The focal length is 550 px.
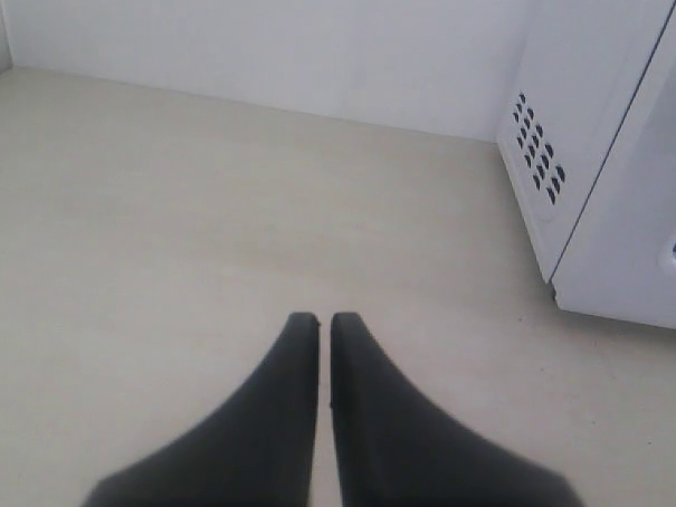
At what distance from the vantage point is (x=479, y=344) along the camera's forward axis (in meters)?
0.378

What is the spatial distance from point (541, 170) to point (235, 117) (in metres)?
0.330

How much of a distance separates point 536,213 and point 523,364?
0.157 m

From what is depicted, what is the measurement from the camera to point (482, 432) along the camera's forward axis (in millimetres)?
320

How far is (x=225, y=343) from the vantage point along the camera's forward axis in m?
0.346

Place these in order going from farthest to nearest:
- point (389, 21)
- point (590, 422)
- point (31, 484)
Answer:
point (389, 21) → point (590, 422) → point (31, 484)

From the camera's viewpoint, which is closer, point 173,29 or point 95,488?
point 95,488

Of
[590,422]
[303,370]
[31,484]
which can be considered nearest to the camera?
[303,370]

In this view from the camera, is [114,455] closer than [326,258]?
Yes

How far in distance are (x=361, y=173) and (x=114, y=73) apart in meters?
0.314

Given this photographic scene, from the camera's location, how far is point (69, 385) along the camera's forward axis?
1.005 feet

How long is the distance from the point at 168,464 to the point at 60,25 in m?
0.655

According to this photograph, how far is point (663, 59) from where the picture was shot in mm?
292

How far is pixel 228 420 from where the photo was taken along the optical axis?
75 millimetres

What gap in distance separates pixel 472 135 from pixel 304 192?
24.6 cm

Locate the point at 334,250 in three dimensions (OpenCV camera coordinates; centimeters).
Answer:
(-0.3, -0.2, 43.9)

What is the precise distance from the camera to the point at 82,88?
2.025 ft

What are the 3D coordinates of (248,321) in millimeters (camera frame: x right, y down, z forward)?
(-59, 44, 364)

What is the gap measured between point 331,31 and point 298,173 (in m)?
0.165

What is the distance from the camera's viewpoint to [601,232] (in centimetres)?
34.8

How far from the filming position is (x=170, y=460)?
0.207ft

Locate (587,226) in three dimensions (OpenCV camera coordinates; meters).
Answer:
(0.164, -0.018, 0.368)

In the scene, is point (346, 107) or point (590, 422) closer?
point (590, 422)
